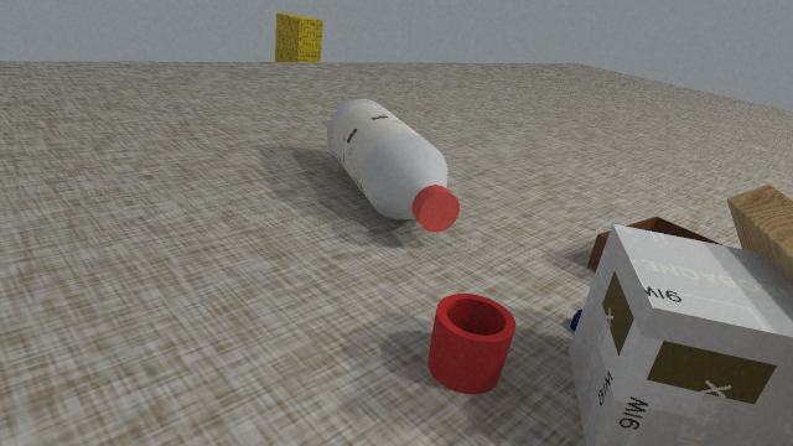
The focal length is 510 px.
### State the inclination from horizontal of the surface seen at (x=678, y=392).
90°

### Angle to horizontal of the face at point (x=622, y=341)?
90°

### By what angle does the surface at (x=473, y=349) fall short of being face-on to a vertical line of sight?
89°

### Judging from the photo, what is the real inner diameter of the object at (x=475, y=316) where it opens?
29 millimetres

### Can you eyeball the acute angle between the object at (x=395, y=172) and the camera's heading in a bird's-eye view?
25°

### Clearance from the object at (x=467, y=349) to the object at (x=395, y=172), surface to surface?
92 millimetres

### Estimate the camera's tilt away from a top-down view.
65°

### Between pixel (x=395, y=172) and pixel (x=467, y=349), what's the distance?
166 millimetres

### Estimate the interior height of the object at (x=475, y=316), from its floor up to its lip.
29 millimetres

